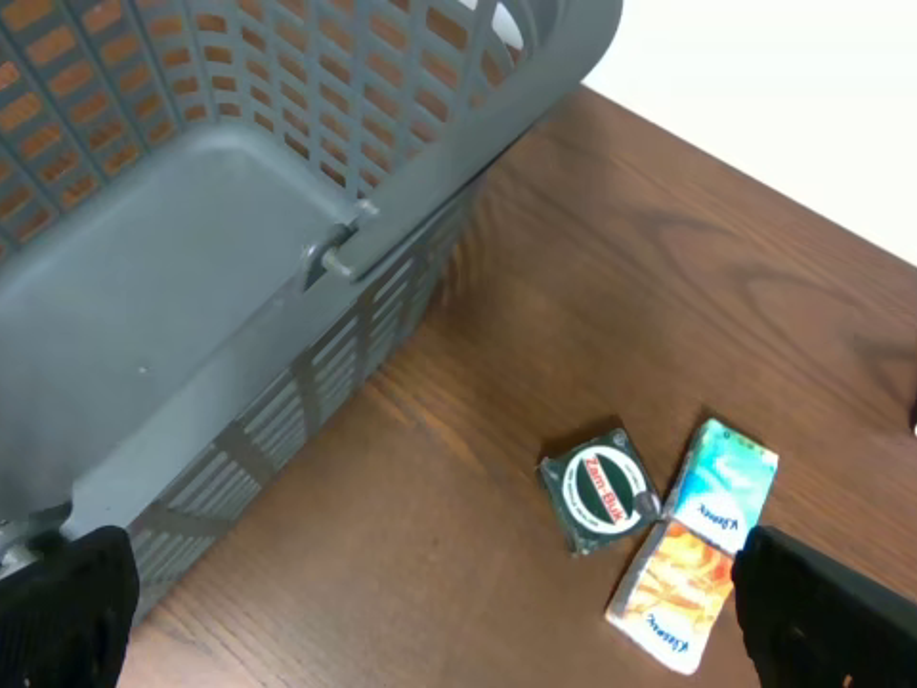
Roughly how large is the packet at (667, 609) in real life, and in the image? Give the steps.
True size ≈ 7.5 cm
Edge pixels: (645, 649), (705, 543)
Size in pixels = sqrt((705 - 645)^2 + (649 - 543)^2) = 122 px
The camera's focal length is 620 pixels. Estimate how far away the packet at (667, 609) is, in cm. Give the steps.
Distance from the camera = focal length * true size / size in pixels = 620 * 7.5 / 122 = 38.1 cm
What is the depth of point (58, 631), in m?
0.082
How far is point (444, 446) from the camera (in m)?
0.425
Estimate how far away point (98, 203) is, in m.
0.455
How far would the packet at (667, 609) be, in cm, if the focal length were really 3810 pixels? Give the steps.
Distance from the camera = focal length * true size / size in pixels = 3810 * 7.5 / 122 = 234.2 cm
